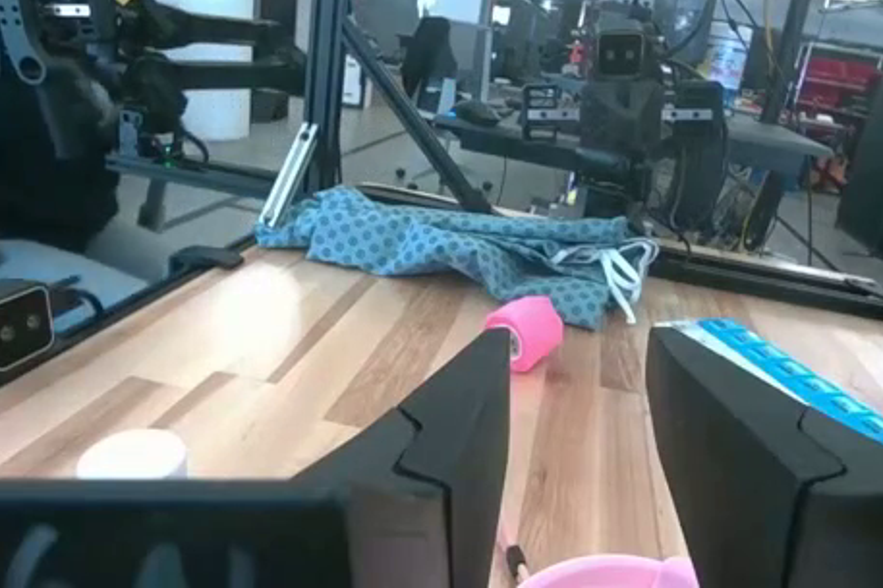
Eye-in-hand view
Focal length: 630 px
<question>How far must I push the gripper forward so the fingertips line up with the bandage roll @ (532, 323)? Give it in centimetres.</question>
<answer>35.0</answer>
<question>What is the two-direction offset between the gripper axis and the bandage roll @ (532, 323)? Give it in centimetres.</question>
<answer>left: 0.2, down: 17.9</answer>
